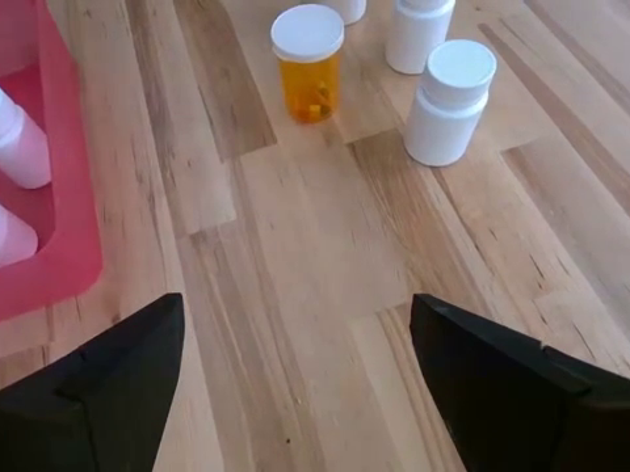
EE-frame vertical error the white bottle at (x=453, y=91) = Up by 0.049 m
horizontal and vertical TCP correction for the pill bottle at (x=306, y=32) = Right by 0.015 m, then up by 0.082 m
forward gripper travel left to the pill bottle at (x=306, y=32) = 0.191 m
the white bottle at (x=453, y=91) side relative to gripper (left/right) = Right
